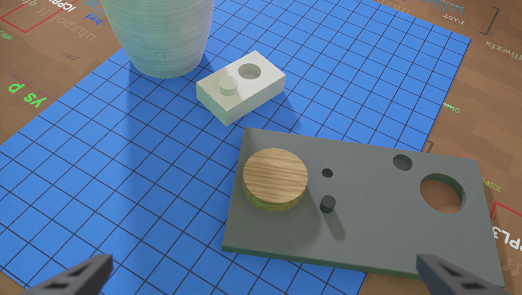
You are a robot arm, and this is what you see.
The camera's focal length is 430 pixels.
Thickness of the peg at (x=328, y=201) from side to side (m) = 0.01
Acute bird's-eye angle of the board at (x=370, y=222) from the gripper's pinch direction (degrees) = 7
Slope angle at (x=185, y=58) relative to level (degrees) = 77
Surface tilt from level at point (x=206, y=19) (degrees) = 82
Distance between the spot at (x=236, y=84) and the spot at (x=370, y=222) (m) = 0.15
